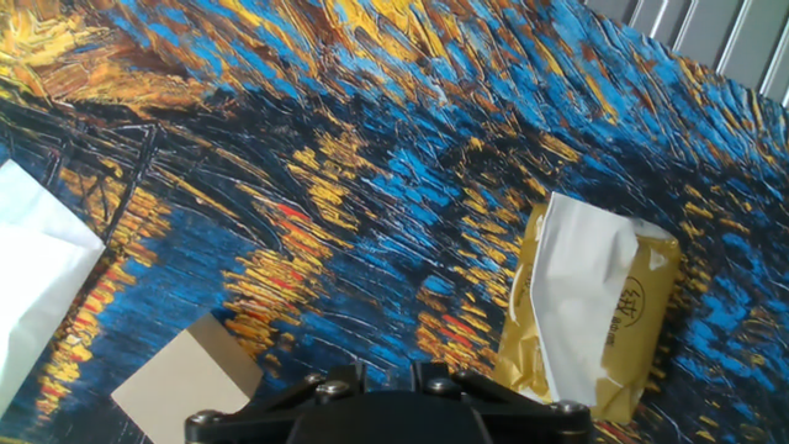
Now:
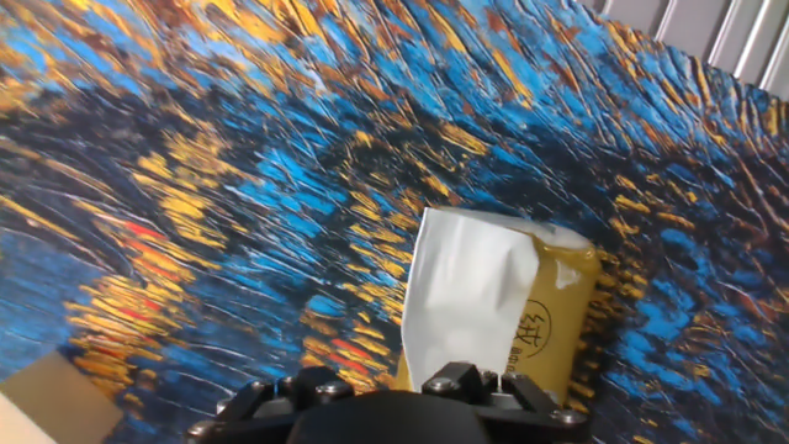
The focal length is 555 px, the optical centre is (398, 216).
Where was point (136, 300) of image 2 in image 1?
[283, 271]
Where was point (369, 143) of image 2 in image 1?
[480, 148]
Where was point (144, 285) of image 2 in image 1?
[291, 258]
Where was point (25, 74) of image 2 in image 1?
[204, 76]
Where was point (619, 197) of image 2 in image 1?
[688, 204]
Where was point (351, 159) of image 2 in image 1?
[465, 160]
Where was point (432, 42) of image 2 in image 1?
[536, 66]
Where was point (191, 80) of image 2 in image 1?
[339, 89]
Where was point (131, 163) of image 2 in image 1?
[286, 155]
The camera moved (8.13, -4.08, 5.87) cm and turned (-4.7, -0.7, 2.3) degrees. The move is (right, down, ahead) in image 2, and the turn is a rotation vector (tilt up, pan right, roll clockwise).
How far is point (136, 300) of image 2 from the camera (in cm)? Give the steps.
Match in image 1: (283, 271)
Lens distortion: small
Without the rotation = (283, 271) rotated by (4.7, 0.7, -2.3) degrees = (292, 230)
Parallax in x = 292 − 136 = 156 px
Pixels from centre = 292 − 398 = -106 px
Depth = (focal length × move right − pixels from centre × move ahead) ÷ parallax = (555 × 8.13 − (-106) × 5.87) ÷ 156 = (4512.15 − (-622.22)) ÷ 156 = 5134.37 ÷ 156 = 32.9 cm
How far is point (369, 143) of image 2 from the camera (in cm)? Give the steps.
Match in image 1: (480, 148)
Lens distortion: small
Without the rotation = (480, 148) rotated by (4.7, 0.7, -2.3) degrees = (484, 98)
Parallax in x = 484 − 369 = 115 px
Pixels from centre = 484 − 398 = 86 px
Depth = (focal length × move right − pixels from centre × move ahead) ÷ parallax = (555 × 8.13 − 86 × 5.87) ÷ 115 = (4512.15 − 504.82) ÷ 115 = 4007.33 ÷ 115 = 34.8 cm
